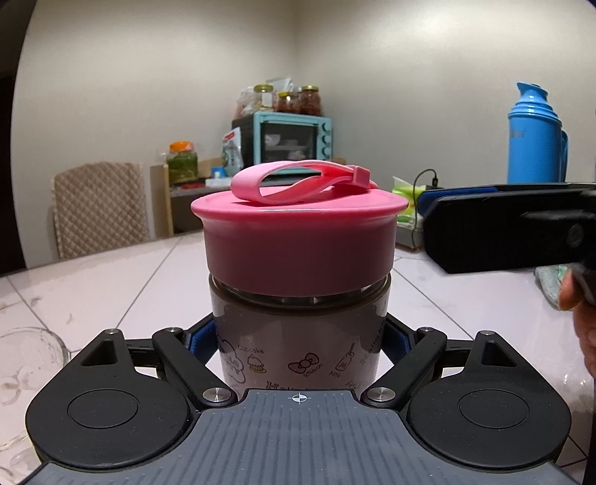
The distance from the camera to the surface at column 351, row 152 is 1.279 m.
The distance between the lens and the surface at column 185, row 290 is 0.329 m.
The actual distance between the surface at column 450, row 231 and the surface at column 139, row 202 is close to 1.191 m.
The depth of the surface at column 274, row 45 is 1.295 m.
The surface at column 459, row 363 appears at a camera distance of 0.084 m.
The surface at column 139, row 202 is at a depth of 1.010 m.
